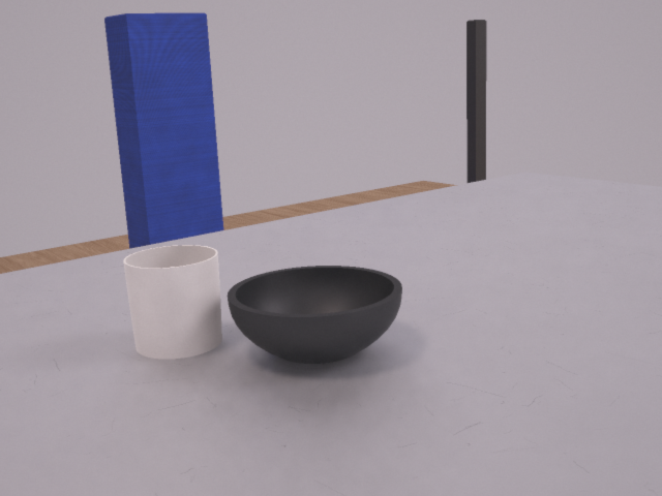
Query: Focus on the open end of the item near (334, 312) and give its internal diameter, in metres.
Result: ~0.091 metres
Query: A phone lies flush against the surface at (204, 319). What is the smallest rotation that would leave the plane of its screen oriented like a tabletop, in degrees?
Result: ~88 degrees
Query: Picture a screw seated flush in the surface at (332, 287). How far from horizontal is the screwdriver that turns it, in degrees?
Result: ~21 degrees
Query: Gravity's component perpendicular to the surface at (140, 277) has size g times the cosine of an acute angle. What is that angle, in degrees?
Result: ~89 degrees
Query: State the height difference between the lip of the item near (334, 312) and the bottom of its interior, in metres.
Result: ~0.032 metres
